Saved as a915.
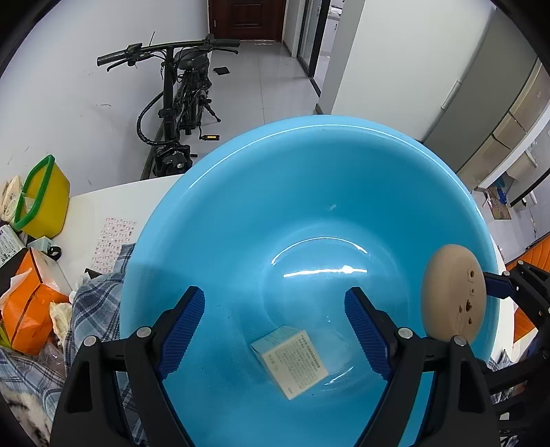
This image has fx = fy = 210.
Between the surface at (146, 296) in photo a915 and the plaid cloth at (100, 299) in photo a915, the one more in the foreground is the surface at (146, 296) in photo a915.
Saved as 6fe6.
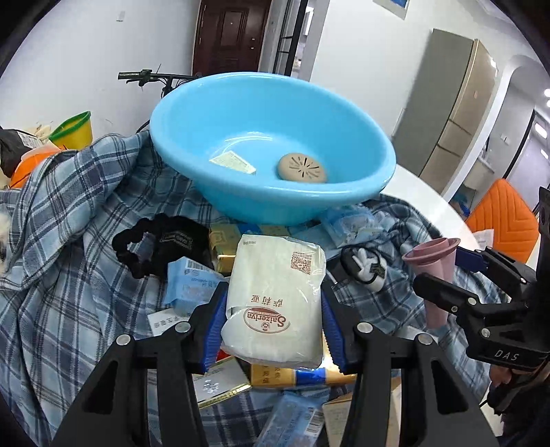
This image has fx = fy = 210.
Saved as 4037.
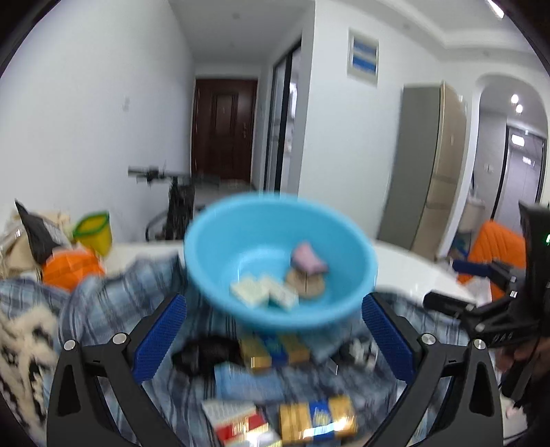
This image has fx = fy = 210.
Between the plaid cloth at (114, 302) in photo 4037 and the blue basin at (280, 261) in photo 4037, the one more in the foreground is the plaid cloth.
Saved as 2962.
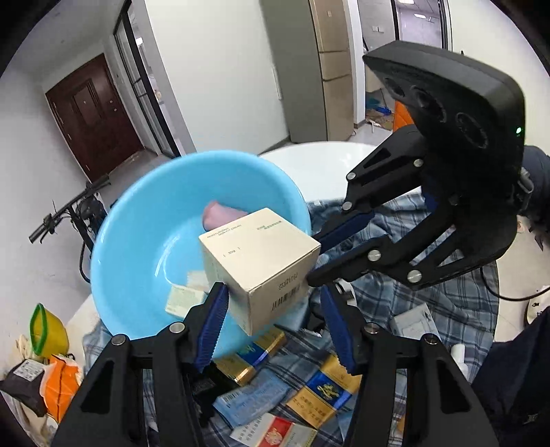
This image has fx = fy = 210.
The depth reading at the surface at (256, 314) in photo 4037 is 0.212 m.
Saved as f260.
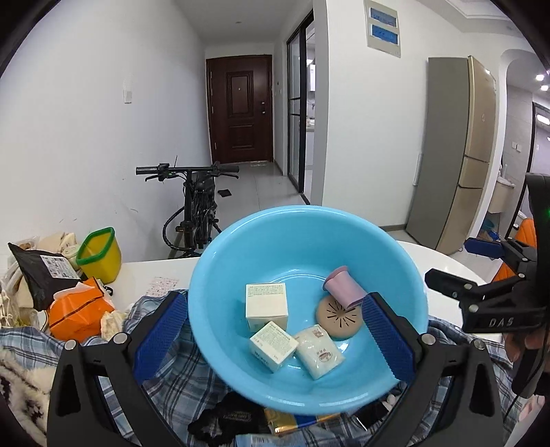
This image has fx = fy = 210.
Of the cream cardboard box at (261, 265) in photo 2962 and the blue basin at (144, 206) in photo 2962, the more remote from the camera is the blue basin.
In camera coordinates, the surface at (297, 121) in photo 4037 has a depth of 1.583 m.
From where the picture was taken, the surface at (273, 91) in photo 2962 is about 1.623 m away.
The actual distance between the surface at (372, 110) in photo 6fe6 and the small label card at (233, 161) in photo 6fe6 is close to 1.748 m.
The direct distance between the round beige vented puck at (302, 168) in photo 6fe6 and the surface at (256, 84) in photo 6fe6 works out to 0.174 m.
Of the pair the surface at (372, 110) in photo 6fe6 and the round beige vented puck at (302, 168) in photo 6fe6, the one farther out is the surface at (372, 110) in photo 6fe6.
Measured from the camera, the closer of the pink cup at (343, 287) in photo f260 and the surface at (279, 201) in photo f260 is the pink cup at (343, 287) in photo f260.
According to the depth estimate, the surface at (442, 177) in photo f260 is 1.284 m from the camera.
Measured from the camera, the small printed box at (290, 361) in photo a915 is 0.148 m away.
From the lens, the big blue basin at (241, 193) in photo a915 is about 0.134 m away.
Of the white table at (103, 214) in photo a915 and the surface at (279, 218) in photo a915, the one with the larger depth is the white table at (103, 214) in photo a915.
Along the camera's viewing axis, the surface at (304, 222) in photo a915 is 0.211 m out.
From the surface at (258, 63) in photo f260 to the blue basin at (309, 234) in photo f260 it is 4.053 m.
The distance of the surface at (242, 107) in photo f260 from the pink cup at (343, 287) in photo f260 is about 3.978 m.
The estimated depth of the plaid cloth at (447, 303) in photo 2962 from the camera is 0.214 m.
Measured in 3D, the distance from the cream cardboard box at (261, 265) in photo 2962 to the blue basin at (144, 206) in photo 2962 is 0.292 m.
